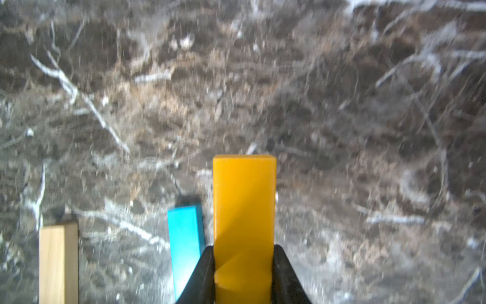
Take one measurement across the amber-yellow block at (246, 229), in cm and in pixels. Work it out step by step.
Physical span ≈ 2.7 cm
Edges: (214, 229), (274, 229)
Span in pixels = 274 - 214 = 60 px
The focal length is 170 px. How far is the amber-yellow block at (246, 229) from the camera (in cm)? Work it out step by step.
Distance = focal length · physical span / span in pixels = 170 · 2.7 / 60 = 7.7 cm
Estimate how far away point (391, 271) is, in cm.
15.3
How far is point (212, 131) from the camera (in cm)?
17.7
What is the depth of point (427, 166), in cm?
15.4
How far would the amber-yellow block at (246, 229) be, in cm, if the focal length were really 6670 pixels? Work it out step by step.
Distance = focal length · physical span / span in pixels = 6670 · 2.7 / 60 = 300.1 cm
